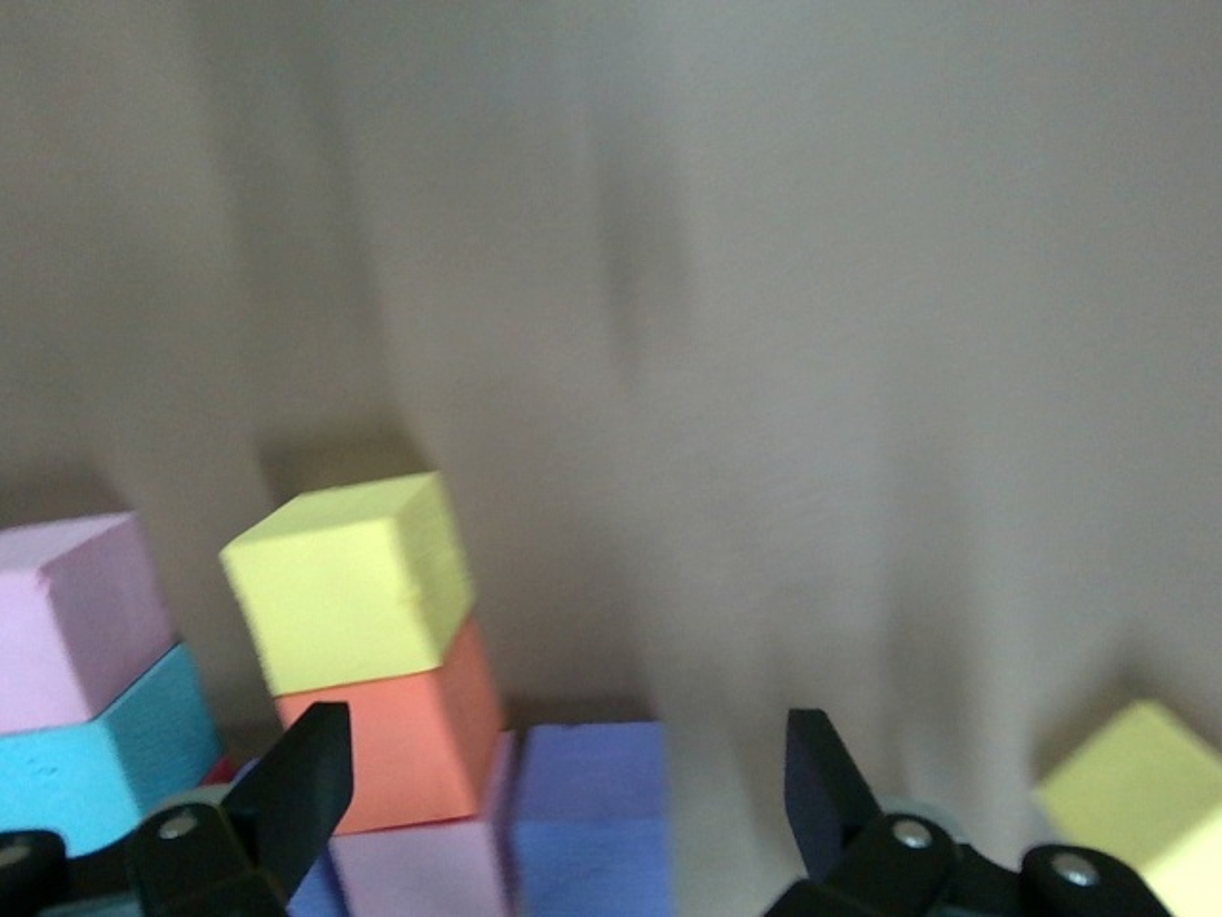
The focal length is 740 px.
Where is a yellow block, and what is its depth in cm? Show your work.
Position in the image: (350, 581)
Opposite edges: (245, 615), (462, 556)
Size in the image = sqrt((462 - 245)^2 + (615 - 556)^2) = 225 px
Physical size ≈ 8.3 cm
Distance = focal length * physical size / size in the image = 740 * 8.3 / 225 = 27.3 cm
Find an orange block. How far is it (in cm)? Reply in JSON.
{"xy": [426, 726], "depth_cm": 26.8}
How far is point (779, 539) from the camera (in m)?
0.305
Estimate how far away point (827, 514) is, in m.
0.301
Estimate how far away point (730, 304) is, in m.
0.281
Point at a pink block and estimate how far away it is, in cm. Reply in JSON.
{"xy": [86, 625], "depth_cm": 27.8}
